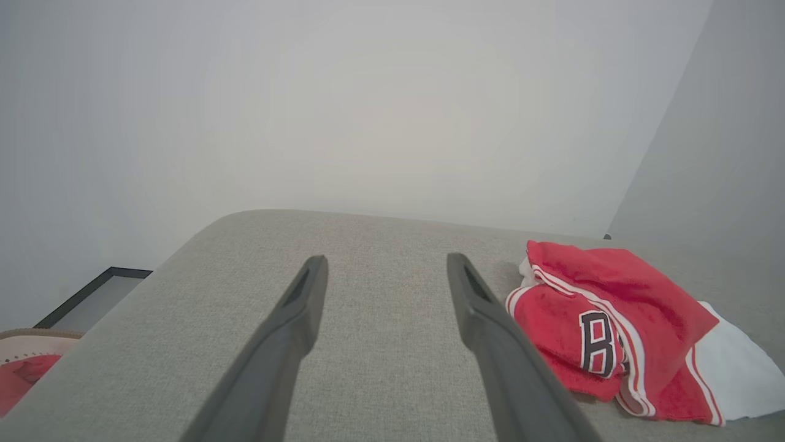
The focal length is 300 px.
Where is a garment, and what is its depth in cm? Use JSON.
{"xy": [619, 325], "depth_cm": 24.9}
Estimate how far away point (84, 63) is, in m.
0.596
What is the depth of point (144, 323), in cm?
30.6
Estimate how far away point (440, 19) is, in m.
0.564
